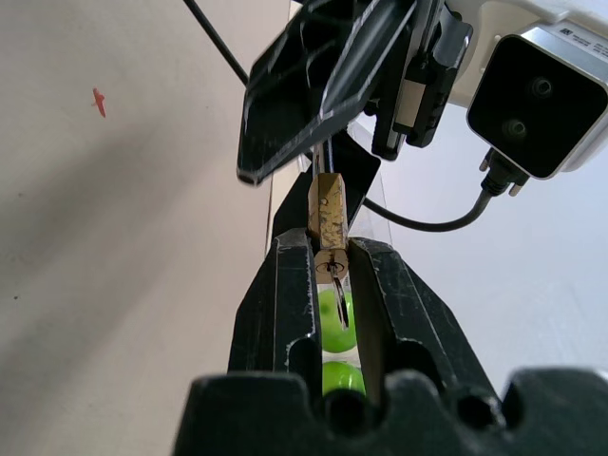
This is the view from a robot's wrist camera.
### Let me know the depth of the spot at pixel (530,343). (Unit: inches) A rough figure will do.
22 in

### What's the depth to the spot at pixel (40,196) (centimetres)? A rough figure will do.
16 cm

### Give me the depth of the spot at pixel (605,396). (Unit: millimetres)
52 mm

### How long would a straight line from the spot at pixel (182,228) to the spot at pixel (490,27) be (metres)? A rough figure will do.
0.21 m

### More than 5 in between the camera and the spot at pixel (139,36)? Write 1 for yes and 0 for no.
1

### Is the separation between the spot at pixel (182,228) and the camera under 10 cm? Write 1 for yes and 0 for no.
0

